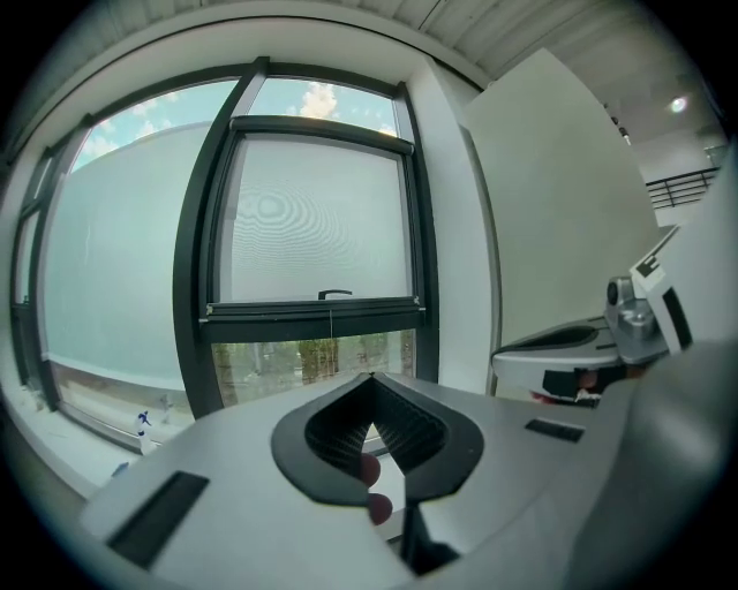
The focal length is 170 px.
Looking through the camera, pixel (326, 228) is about 646 mm away.
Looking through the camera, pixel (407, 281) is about 733 mm away.
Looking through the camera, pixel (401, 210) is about 758 mm away.
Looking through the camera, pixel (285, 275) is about 596 mm away.
